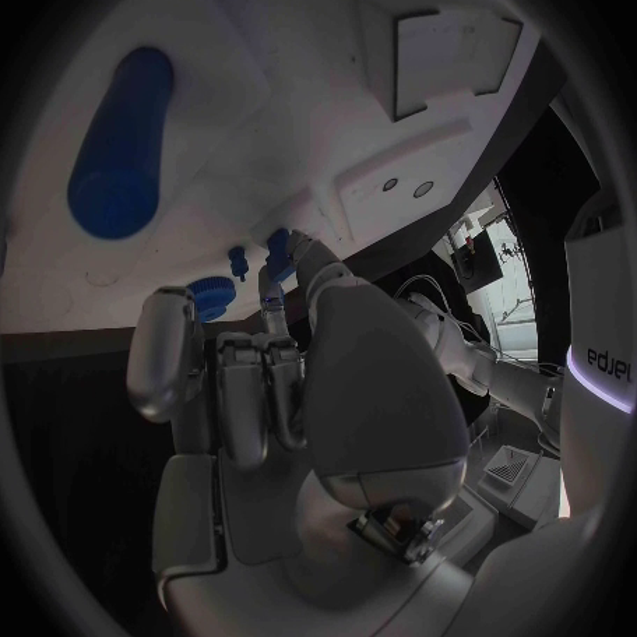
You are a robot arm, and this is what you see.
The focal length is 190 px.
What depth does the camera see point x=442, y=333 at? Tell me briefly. It's 34.7 cm away.
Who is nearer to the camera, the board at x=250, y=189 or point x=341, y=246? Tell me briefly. Pretty sure it's the board at x=250, y=189.
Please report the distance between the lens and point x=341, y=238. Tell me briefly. Roughly 19.2 cm.
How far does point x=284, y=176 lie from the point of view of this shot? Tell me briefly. Its depth is about 9.2 cm.
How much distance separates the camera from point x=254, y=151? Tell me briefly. Looks like 6.9 cm.
